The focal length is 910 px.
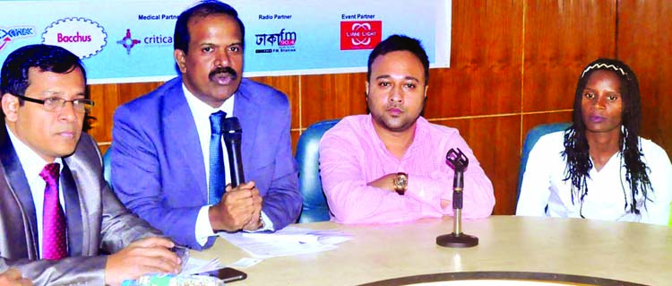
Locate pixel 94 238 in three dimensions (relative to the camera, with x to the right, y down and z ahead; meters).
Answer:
(-0.81, 0.32, 3.05)

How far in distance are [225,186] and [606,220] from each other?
1.53 m

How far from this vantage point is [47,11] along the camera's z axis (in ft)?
13.5

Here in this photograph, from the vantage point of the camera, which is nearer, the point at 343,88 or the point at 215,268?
the point at 215,268

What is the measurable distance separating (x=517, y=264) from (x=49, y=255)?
1.51 m

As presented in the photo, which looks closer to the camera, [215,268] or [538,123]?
[215,268]

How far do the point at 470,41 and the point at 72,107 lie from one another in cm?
311

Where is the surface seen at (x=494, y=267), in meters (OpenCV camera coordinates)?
(0.49, 0.39, 2.83)

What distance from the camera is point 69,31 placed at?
4191mm

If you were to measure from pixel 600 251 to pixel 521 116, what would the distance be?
2.80m

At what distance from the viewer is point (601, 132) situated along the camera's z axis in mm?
3928

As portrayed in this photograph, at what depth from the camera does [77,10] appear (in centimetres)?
419

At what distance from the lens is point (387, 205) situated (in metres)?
3.36

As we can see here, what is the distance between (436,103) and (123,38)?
6.45 feet

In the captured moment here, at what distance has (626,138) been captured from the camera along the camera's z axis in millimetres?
3951

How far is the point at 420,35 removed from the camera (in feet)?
17.1

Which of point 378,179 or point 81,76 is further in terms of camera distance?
point 378,179

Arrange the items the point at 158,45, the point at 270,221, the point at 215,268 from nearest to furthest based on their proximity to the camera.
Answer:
the point at 215,268, the point at 270,221, the point at 158,45

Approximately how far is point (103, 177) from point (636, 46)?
386 centimetres

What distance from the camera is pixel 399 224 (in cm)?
335

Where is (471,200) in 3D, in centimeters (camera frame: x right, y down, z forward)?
(52, 22, 346)

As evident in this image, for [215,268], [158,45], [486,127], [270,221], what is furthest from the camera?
[486,127]

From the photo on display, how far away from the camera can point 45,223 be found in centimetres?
293
